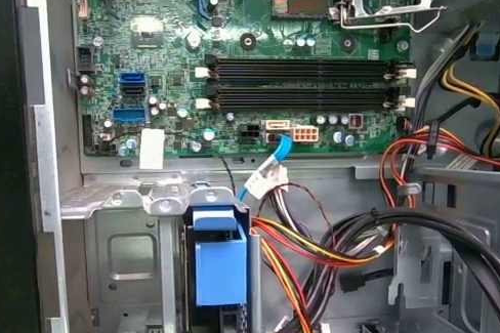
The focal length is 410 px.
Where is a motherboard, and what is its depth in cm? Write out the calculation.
Pixel: (219, 47)
Endpoints: (77, 52), (408, 52)
Apparent span = 408 − 77 = 331 px
True span ≈ 24.4 cm
Depth = focal length × true span ÷ apparent span = 410 × 24.4 ÷ 331 = 30.2 cm
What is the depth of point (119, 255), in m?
0.32
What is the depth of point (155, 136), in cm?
23.7
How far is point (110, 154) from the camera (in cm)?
28.9
